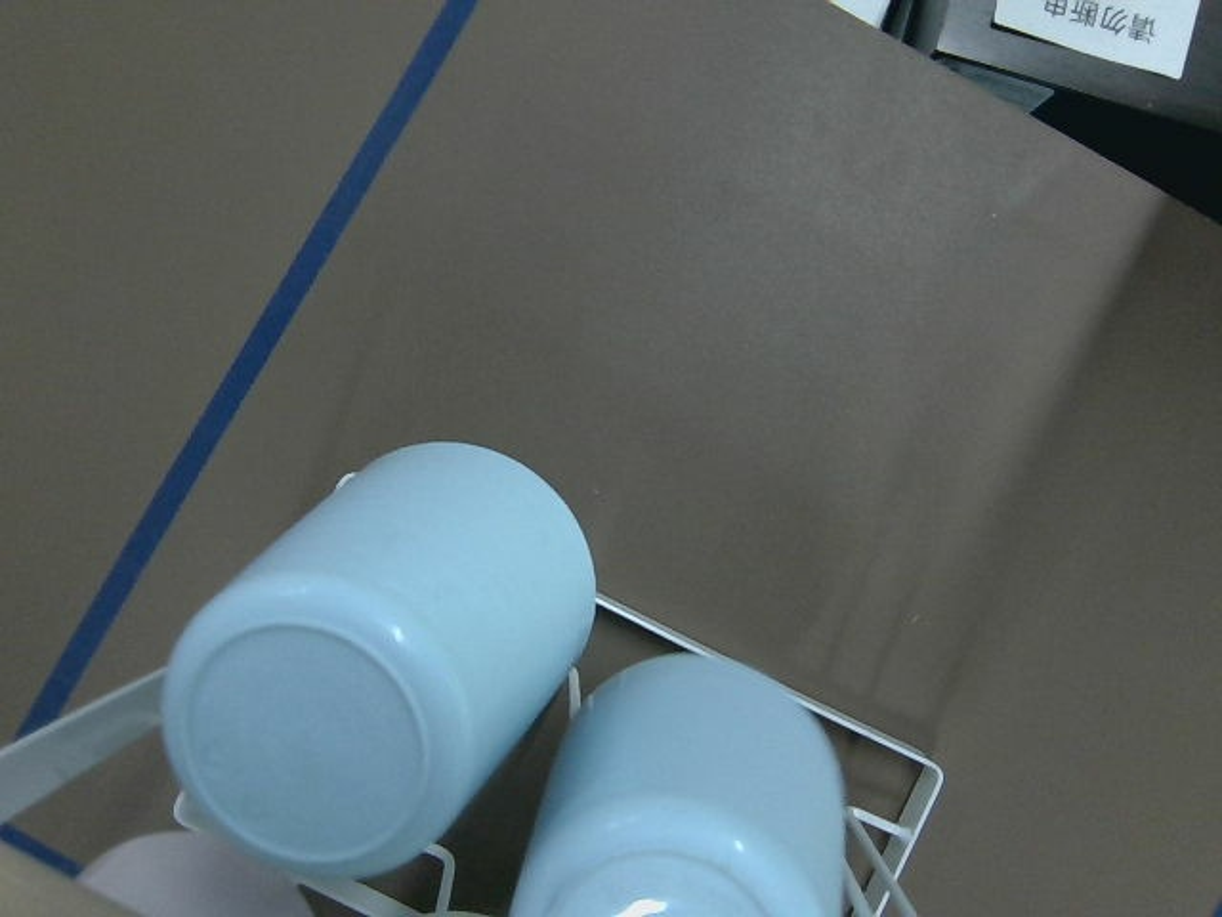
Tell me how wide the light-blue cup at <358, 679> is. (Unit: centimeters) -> 5.9 centimeters
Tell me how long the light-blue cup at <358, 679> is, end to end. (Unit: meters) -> 0.095 meters
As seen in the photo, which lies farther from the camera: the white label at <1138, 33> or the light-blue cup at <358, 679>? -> the white label
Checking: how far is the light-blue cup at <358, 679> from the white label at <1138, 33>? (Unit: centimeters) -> 38.6 centimeters
